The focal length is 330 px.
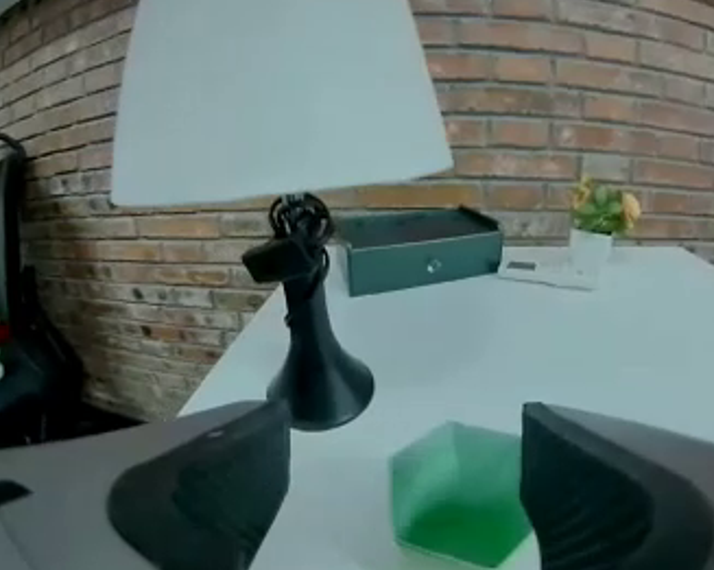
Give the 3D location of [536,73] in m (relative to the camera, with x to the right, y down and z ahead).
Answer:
(0.312, -0.376, 0.460)

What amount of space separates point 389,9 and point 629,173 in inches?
25.82

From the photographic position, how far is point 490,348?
34.2 cm

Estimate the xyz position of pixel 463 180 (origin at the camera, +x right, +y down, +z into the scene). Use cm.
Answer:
(19.8, -19.5, 57.2)

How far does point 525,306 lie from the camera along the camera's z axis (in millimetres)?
402

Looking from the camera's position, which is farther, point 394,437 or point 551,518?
point 394,437

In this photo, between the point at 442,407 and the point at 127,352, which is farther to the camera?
the point at 127,352

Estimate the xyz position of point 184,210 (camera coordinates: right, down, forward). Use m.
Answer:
(-0.388, -0.157, 0.699)

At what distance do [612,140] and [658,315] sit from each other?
0.365m

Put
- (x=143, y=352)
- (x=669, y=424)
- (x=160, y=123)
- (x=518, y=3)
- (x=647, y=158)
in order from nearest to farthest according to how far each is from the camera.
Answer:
(x=160, y=123)
(x=669, y=424)
(x=518, y=3)
(x=647, y=158)
(x=143, y=352)

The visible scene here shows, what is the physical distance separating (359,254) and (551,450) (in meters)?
0.382

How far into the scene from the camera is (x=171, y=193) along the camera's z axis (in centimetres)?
12.1

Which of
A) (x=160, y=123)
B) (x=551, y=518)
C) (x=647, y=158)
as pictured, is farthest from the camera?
(x=647, y=158)

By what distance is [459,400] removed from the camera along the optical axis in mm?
282

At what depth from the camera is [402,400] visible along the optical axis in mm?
292

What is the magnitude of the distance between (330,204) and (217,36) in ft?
1.750

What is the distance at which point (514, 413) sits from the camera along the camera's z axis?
258 millimetres

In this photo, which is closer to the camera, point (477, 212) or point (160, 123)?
point (160, 123)

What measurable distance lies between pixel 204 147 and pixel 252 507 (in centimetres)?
11.9

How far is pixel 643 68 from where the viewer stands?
1.328ft

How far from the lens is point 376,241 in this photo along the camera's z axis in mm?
457

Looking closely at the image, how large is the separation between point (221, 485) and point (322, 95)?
13.0cm

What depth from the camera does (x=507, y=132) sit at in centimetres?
51.8
